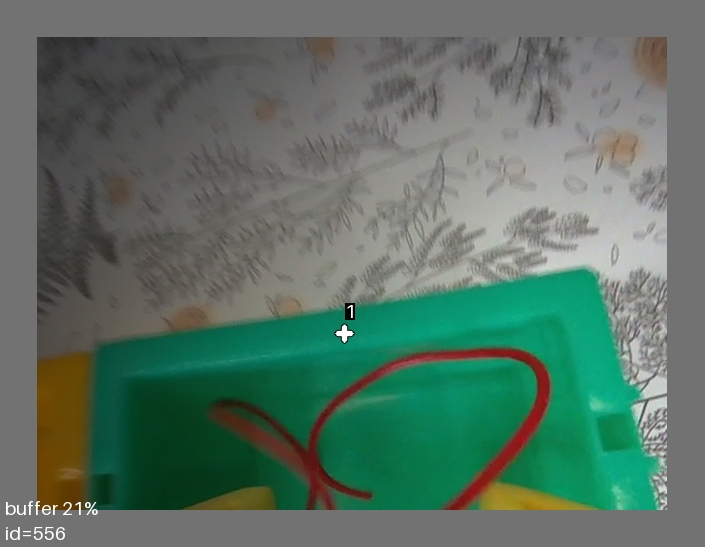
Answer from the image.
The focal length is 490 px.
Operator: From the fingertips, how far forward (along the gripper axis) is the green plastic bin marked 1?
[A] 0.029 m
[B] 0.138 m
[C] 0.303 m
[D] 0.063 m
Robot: [A] 0.029 m
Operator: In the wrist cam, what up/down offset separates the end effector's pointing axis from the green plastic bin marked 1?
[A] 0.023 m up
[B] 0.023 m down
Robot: [A] 0.023 m up
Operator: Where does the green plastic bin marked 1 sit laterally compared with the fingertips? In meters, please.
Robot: 0.007 m to the left.
